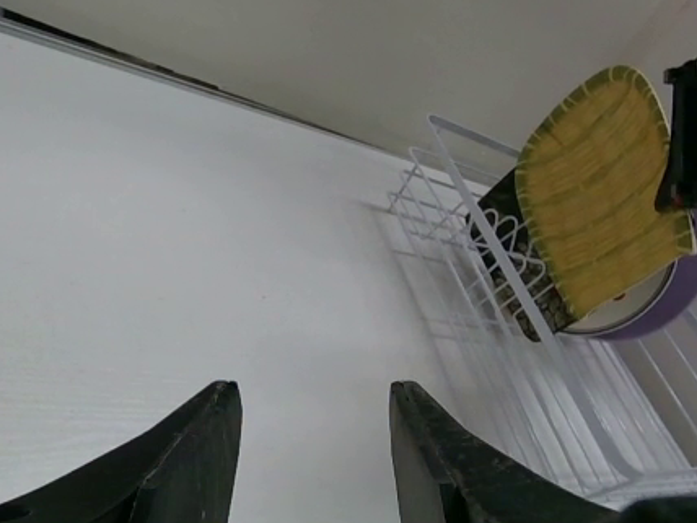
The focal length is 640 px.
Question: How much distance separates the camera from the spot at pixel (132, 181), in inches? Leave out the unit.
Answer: 20.4

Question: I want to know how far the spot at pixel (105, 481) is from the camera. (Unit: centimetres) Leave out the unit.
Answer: 8.3

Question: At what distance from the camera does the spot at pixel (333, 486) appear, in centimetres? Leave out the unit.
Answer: 42.0

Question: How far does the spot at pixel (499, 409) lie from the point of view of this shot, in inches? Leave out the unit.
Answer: 23.0

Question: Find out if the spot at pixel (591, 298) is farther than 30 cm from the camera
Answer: yes

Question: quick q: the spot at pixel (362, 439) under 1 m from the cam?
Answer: yes

